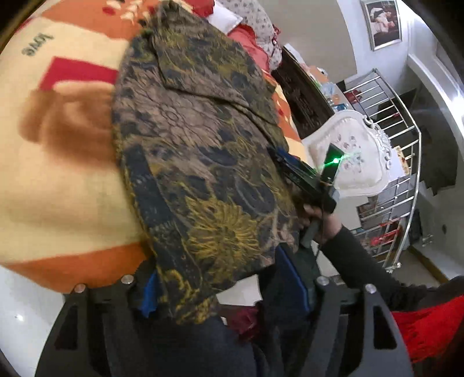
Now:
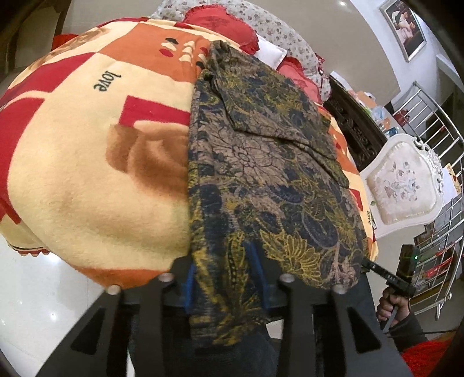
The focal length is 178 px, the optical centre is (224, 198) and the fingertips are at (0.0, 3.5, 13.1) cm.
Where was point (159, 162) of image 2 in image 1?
[73, 125]
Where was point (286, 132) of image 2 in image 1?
[224, 93]
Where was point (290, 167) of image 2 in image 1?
[225, 128]
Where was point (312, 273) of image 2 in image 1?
[248, 241]
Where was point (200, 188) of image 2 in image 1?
[124, 154]
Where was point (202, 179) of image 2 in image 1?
[125, 142]
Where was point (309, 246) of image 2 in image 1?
[243, 213]
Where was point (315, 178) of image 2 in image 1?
[252, 141]
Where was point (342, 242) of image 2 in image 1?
[281, 208]
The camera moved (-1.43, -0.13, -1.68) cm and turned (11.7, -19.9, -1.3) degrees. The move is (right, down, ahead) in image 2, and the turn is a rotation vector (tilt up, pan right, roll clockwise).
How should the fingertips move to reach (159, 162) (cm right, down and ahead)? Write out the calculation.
Match in image 1: (73, 125)
Lens distortion: too large to triangulate
Depth by eye: about 13.9 cm
Right of the camera: about -5.4 cm
Down from the camera: about -3.0 cm
From the fingertips = (right, down, depth) - fingertips = (-5.4, -3.0, 13.9) - (0.0, 3.5, 13.1) = (-5.4, -6.5, 0.8) cm
Between the fingers? no
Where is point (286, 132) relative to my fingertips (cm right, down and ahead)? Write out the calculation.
Match in image 1: (224, 93)
Lens distortion: too large to triangulate
Depth by eye: about 28.6 cm
Right of the camera: about 11.1 cm
Down from the camera: about -11.6 cm
From the fingertips = (right, down, depth) - fingertips = (11.1, -11.6, 28.6) - (0.0, 3.5, 13.1) = (11.1, -15.1, 15.5) cm
Between the fingers? no
